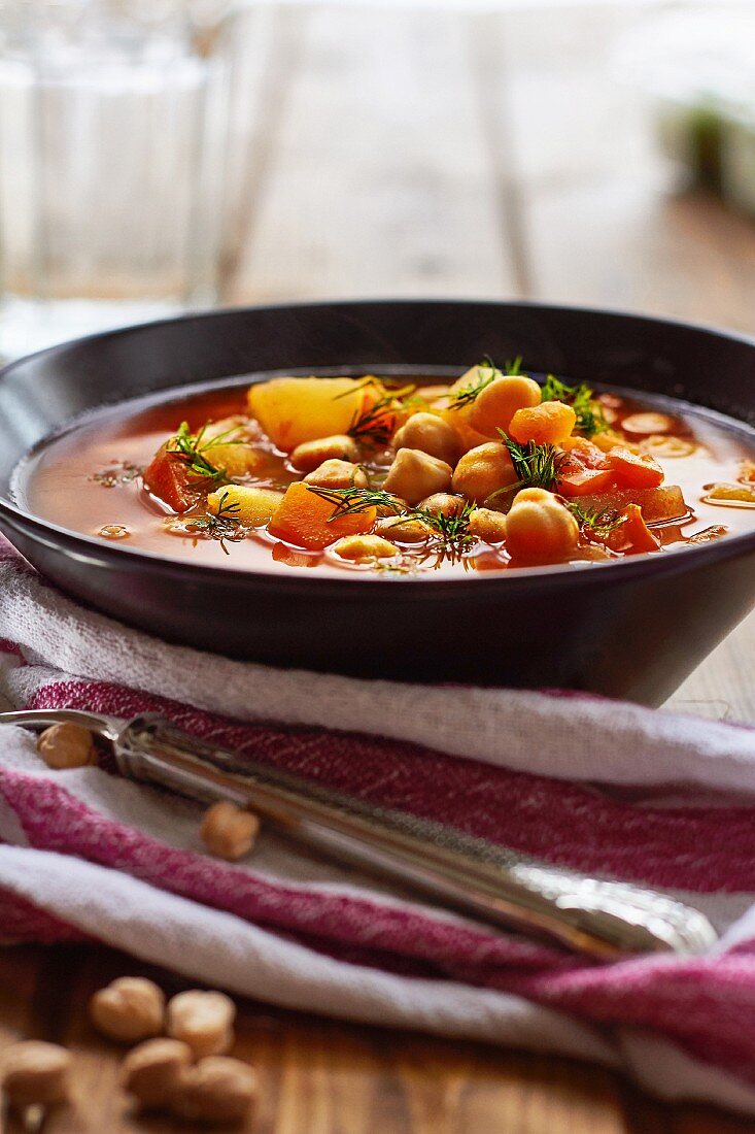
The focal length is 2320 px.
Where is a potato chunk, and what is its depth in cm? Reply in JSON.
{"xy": [308, 407], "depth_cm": 49.3}
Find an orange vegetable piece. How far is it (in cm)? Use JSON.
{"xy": [314, 520], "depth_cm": 43.6}
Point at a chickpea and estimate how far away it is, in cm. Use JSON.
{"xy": [215, 1091], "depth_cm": 34.6}
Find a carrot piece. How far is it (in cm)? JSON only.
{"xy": [643, 499], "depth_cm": 44.8}
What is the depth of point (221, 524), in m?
0.45
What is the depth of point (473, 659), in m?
0.40
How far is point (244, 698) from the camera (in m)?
0.41
